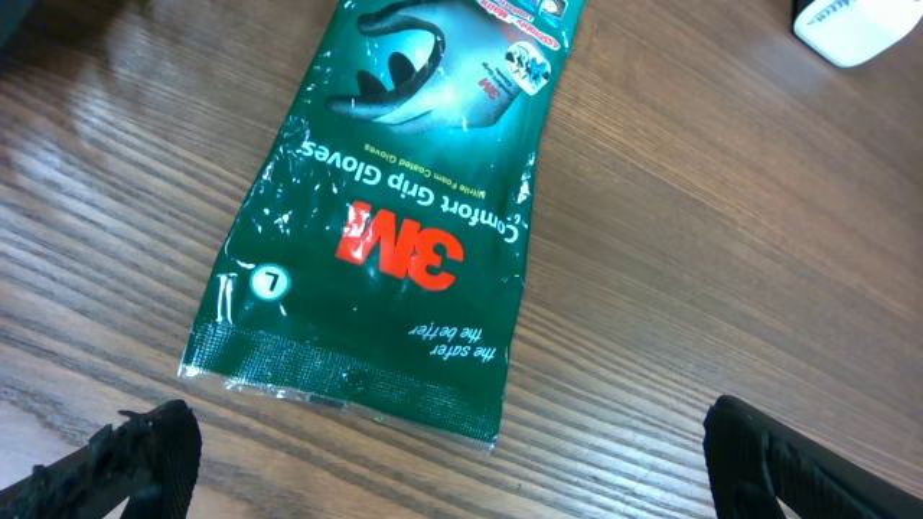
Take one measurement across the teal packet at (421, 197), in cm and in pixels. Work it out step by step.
Real size ≈ 13.3 cm
Edge pixels: (268, 161), (530, 224)
Size in pixels = sqrt((530 - 268)^2 + (224 - 161)^2) = 269 px
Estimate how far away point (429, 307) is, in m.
0.219
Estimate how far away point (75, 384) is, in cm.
17.5
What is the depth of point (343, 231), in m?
0.212
